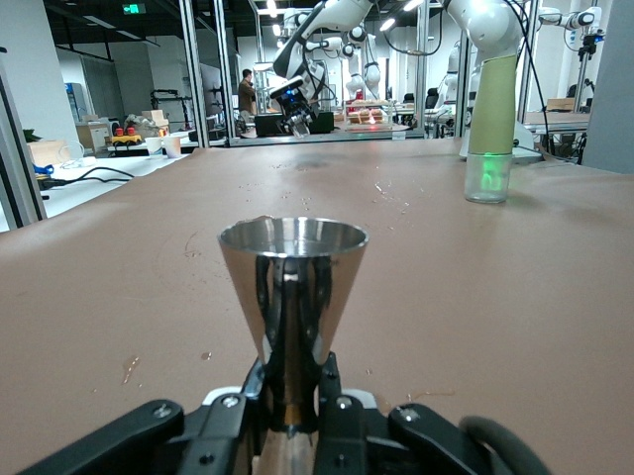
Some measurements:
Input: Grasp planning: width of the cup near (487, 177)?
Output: 6.9 centimetres.
